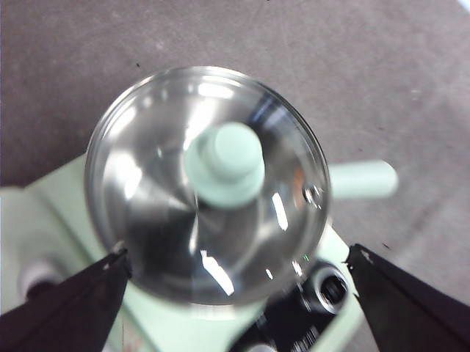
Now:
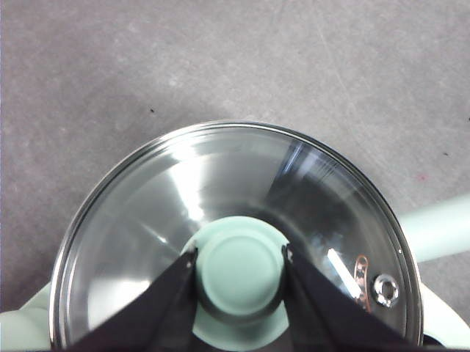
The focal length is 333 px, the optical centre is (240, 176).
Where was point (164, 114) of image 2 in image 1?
[149, 71]
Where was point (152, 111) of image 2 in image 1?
[138, 65]
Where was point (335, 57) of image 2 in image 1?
[293, 60]
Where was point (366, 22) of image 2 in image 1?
[320, 40]
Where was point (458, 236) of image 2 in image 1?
[359, 182]
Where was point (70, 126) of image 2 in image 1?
[60, 60]
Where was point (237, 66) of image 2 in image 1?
[216, 47]
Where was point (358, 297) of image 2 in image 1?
[295, 193]
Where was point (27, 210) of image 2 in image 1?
[10, 124]
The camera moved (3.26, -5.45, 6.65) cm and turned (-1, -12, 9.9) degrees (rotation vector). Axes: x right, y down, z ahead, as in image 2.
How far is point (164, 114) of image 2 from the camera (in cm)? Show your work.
Same point in image 1: (149, 71)
Lens distortion: small
With the camera's turn undone = (149, 71) rotated by (1, 12, -9.9) degrees = (204, 80)
Disparity in x = 204 − 164 = 40 px
Pixels from centre = 204 − 240 = -36 px
Depth = (focal length × move right − pixels from centre × move ahead) ÷ disparity = (333 × 3.26 − (-36) × 6.65) ÷ 40 = (1085.58 − (-239.4)) ÷ 40 = 1324.98 ÷ 40 = 33.1 cm
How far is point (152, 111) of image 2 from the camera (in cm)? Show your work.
Same point in image 1: (138, 65)
Lens distortion: small
With the camera's turn undone = (138, 65) rotated by (1, 12, -9.9) degrees = (193, 76)
Disparity in x = 193 − 152 = 41 px
Pixels from centre = 193 − 240 = -47 px
Depth = (focal length × move right − pixels from centre × move ahead) ÷ disparity = (333 × 3.26 − (-47) × 6.65) ÷ 41 = (1085.58 − (-312.55)) ÷ 41 = 1398.13 ÷ 41 = 34.1 cm
